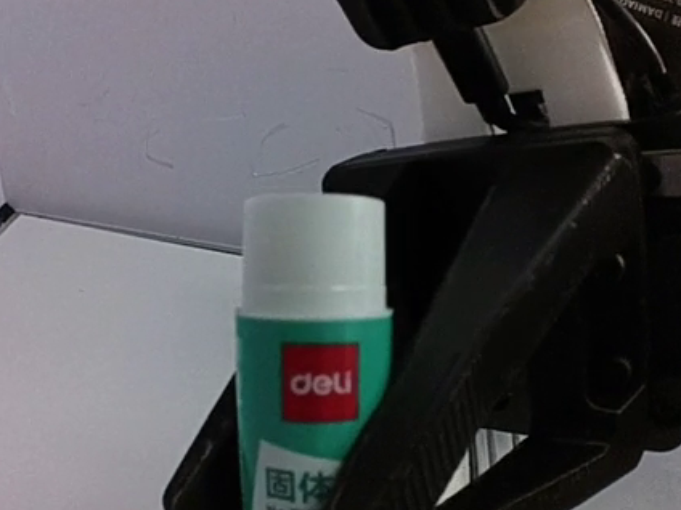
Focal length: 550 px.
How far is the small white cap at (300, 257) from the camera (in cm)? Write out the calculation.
Real size ≈ 1.6 cm
Opposite edges: (243, 257), (384, 257)
Size in pixels = 384 − 243 = 141 px
Depth = focal length × real size / size in pixels = 550 × 1.6 / 141 = 6.2 cm
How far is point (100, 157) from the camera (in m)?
0.747
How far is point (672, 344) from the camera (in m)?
0.098
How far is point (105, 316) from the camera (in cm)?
63.1
